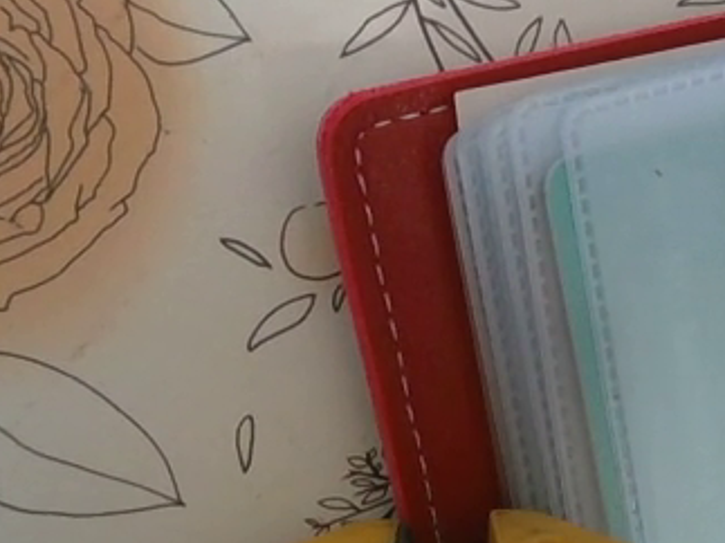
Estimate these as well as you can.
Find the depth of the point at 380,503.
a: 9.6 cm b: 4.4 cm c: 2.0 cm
a
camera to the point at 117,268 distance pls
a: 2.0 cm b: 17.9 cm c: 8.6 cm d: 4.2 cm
c
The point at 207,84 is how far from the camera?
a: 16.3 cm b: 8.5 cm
b
